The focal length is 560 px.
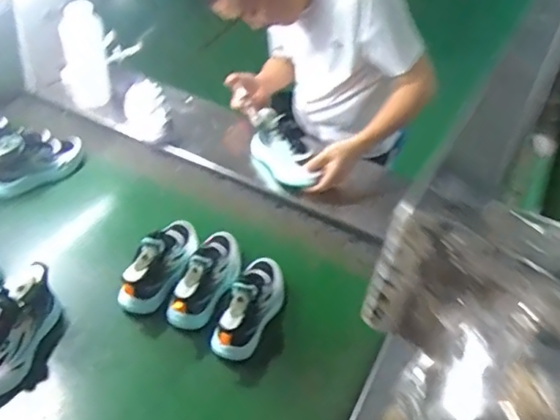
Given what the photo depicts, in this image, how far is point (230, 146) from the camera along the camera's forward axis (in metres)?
1.452

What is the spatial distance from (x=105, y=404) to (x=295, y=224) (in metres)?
0.563

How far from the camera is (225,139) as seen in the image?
1437mm

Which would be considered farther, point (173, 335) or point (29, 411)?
point (173, 335)

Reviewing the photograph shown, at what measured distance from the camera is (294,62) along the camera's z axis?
151.1 centimetres

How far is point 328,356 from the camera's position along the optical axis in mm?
980

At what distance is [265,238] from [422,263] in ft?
3.193

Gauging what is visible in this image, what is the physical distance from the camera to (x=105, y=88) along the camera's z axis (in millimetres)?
1425

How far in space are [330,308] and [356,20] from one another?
63.2 cm

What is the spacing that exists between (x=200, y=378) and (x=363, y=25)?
2.646ft

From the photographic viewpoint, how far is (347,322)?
1009mm

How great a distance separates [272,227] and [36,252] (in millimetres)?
529

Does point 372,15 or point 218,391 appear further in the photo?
point 372,15

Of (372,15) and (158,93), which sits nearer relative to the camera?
(372,15)

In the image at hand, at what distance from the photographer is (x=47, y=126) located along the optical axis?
126.5 centimetres

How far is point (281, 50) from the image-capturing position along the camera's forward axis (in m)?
1.550

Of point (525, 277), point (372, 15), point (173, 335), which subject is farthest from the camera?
point (372, 15)

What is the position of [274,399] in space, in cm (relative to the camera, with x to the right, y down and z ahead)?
(-1.0, 32.1, 94.2)

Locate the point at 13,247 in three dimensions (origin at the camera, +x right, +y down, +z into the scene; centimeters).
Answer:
(-57.4, 8.1, 119.8)

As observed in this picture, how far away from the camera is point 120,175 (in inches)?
50.69

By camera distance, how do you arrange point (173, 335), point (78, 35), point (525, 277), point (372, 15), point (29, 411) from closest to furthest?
point (525, 277) < point (29, 411) < point (173, 335) < point (372, 15) < point (78, 35)

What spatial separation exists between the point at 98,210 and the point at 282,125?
0.470 meters

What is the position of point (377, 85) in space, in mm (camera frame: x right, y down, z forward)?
(240, -306, 1368)
